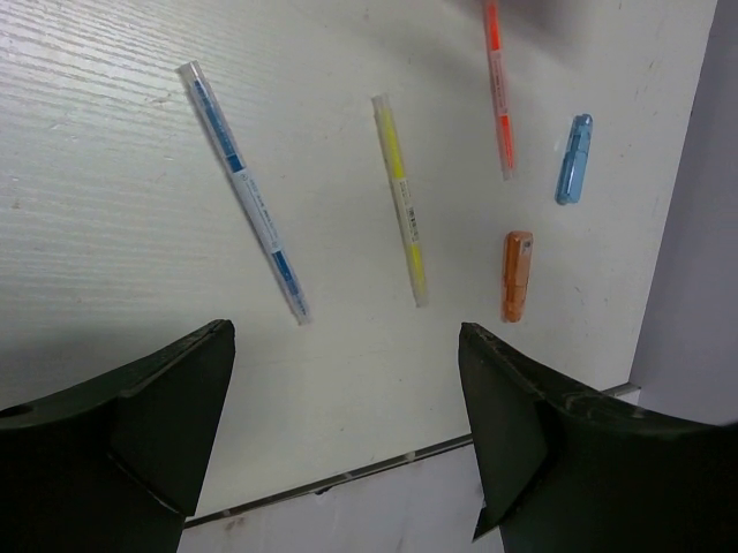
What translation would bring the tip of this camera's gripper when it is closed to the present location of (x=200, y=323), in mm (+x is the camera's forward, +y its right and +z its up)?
(90, -80, -6)

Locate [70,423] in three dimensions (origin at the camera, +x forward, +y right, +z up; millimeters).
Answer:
(68, -44, -22)

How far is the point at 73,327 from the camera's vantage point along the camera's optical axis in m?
0.203

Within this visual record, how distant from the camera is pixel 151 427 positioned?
0.306 ft

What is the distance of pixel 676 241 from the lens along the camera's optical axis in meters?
0.669

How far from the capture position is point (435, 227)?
33.9 centimetres

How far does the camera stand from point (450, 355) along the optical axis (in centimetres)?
38.5

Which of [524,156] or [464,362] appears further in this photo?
[524,156]

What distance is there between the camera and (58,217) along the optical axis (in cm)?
19.1

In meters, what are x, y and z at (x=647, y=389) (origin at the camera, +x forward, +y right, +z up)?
(0.701, 0.450, -0.171)

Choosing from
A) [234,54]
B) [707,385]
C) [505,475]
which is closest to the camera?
[505,475]

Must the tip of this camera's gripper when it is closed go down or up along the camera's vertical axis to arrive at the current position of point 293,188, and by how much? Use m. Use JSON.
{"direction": "up", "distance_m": 0.070}

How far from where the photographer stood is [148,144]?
0.679ft

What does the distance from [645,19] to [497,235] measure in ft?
1.051

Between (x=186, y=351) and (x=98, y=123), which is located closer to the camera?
(x=186, y=351)

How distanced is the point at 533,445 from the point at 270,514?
257 mm

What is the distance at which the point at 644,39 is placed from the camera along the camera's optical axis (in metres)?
0.489

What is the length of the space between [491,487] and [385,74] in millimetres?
249

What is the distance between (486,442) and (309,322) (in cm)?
18.0

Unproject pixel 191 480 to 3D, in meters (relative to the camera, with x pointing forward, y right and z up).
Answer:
(0.115, -0.043, -0.051)

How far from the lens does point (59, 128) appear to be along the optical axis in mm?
185

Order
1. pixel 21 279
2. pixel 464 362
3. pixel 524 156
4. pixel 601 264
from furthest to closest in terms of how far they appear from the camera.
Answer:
pixel 601 264 → pixel 524 156 → pixel 21 279 → pixel 464 362

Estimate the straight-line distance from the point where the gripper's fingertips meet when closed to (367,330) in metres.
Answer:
0.169

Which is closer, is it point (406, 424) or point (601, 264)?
point (406, 424)

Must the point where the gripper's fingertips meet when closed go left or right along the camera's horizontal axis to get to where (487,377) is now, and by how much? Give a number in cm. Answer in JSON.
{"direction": "right", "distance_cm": 3.7}

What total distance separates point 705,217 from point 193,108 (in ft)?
2.361

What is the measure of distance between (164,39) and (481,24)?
230 millimetres
